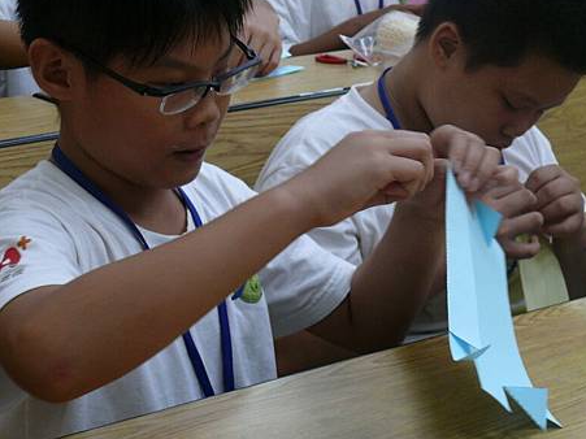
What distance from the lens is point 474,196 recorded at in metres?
1.00

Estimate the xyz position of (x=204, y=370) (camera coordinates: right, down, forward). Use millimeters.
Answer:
(-85, 146, 1084)

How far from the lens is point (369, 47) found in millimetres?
2345

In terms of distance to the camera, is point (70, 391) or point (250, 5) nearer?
point (70, 391)

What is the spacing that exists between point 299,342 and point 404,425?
0.58m

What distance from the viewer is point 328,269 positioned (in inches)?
49.4

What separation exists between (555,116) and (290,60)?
57cm

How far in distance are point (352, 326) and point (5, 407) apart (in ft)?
1.40

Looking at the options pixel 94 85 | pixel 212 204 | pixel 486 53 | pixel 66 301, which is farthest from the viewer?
pixel 486 53

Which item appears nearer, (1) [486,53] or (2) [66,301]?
(2) [66,301]

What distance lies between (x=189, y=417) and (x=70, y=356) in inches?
4.1

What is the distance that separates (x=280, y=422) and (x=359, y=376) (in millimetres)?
109

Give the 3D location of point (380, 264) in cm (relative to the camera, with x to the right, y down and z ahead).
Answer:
(10, 5, 123)

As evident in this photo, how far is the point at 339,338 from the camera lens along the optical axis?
4.25ft

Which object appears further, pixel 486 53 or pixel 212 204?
pixel 486 53

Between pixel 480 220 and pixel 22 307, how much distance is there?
39 cm

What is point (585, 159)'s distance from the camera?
88.6 inches

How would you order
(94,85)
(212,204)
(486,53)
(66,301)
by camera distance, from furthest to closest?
(486,53)
(212,204)
(94,85)
(66,301)

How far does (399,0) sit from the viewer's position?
9.95ft

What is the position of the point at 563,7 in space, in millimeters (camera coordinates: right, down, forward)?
(342, -269, 1412)

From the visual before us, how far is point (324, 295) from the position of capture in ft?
4.09

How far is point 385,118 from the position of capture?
154cm

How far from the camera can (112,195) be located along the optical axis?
1.09 meters
